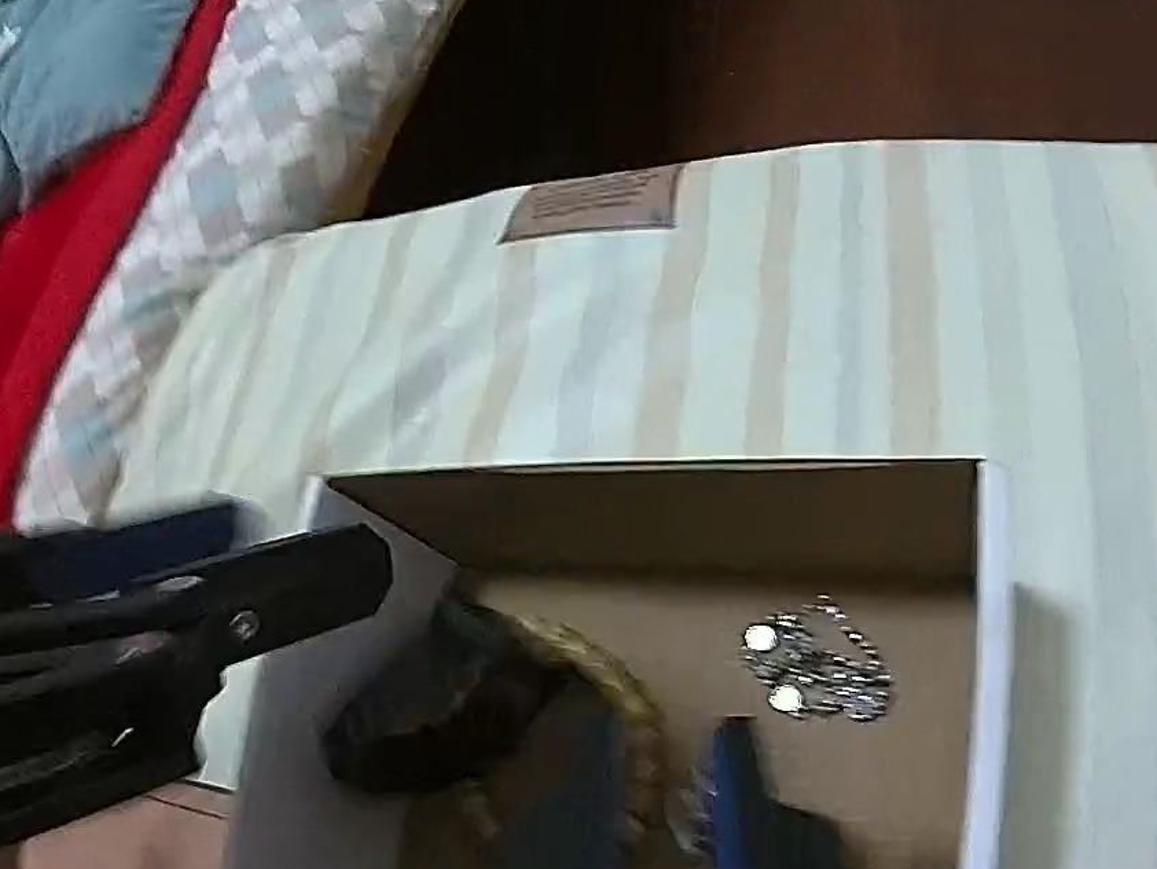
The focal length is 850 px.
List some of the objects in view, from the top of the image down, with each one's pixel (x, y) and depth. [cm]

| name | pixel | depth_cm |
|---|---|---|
| silver chain bracelet | [803, 678] | 22.7 |
| gold bracelet | [642, 719] | 23.7 |

